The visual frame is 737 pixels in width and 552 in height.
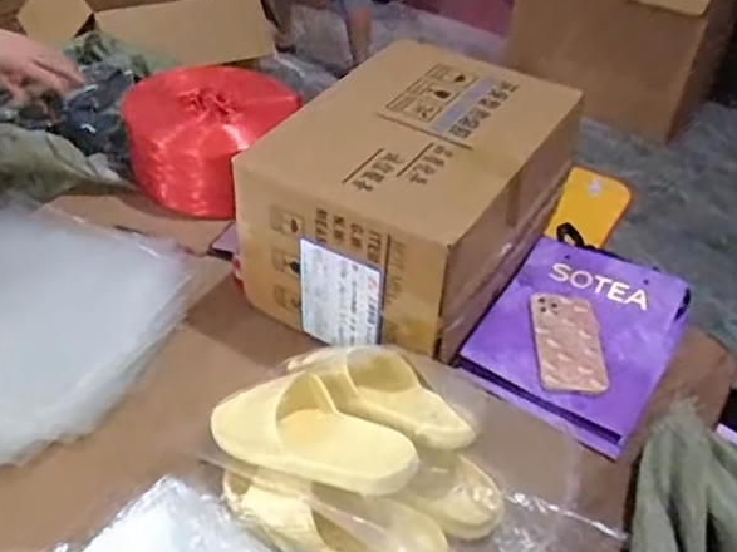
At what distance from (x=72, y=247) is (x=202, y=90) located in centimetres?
31.8

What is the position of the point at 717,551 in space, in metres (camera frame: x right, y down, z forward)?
(0.326, 0.257, 0.732)

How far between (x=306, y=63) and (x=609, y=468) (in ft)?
6.502

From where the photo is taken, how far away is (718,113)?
1869mm

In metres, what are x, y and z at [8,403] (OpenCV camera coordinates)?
(-0.395, 0.140, 0.819)

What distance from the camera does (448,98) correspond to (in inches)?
36.79

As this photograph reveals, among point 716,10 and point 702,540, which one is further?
point 716,10

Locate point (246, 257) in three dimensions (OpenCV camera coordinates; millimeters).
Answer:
(-149, -22, 918)

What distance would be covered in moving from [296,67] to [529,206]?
1763 millimetres

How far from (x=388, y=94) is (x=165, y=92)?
1.271ft

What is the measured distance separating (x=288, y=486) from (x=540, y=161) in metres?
0.448

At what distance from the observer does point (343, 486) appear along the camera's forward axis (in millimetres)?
725

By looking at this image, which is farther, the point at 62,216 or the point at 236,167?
the point at 62,216

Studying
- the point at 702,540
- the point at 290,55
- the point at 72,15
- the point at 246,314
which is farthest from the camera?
the point at 290,55

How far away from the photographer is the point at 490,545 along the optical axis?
0.768 meters

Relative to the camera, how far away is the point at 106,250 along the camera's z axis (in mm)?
974

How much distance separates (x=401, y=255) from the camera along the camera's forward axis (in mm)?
781

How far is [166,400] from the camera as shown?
0.849m

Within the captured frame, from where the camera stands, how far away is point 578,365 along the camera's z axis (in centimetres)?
90.4

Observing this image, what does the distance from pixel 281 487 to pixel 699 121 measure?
5.149 ft

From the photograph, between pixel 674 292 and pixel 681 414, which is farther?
pixel 674 292

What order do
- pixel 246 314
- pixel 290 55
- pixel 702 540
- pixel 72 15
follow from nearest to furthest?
pixel 702 540, pixel 246 314, pixel 72 15, pixel 290 55

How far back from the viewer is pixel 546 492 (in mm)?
771
